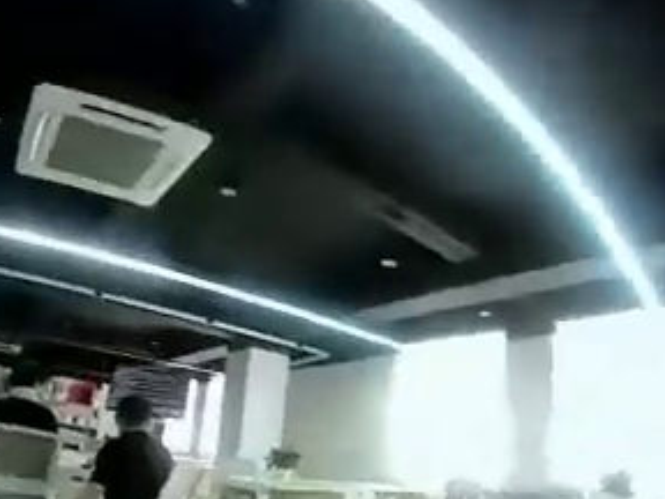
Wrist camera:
For pixel (243, 393) and pixel (522, 273), whose distance to the camera is larger?
=> pixel (243, 393)
Which one is more in the foreground, pixel (329, 160) or pixel (589, 460)?
=> pixel (329, 160)
Is pixel (227, 206) or is pixel (428, 128) the farther one from the camera?
=> pixel (227, 206)
